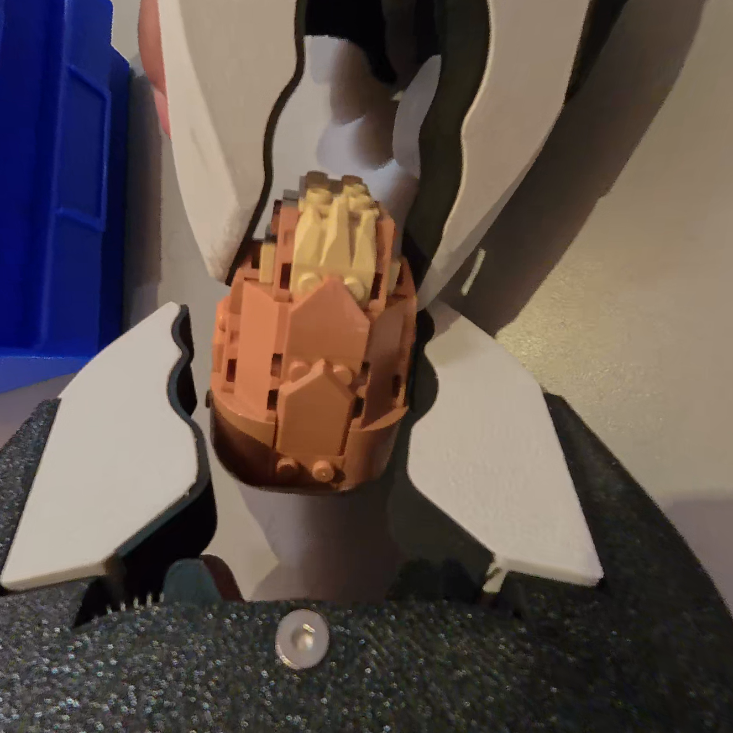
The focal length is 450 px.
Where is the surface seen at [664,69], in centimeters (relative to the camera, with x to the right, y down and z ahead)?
(8.0, -8.3, 13.1)

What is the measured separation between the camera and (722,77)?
0.12 metres

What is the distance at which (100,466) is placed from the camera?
0.07m

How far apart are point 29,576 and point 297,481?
48mm

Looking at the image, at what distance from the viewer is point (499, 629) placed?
0.182 feet

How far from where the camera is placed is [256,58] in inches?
2.84

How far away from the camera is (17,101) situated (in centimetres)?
16.2

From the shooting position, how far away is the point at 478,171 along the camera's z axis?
97 mm

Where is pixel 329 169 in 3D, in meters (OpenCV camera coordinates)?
(-0.017, -0.080, 0.173)

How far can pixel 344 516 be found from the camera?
153 millimetres

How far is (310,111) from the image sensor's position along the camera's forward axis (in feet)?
0.59

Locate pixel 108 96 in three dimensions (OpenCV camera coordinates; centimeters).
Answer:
(-13.0, -13.5, 19.6)

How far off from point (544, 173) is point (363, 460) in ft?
0.35

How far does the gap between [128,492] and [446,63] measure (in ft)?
0.36

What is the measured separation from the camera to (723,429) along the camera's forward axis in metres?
0.12
